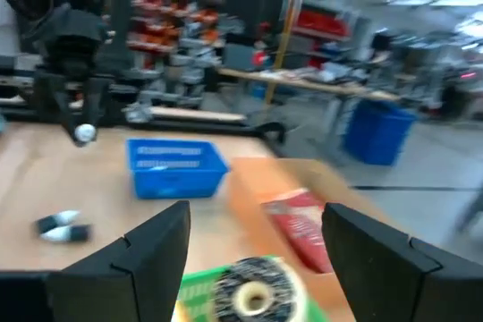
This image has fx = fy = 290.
the held bottle at pixel x=84, y=132 horizontal side vs hand - Left
the held bottle at pixel x=84, y=132 offset from the fingertips along pointing direction - 22.1 cm
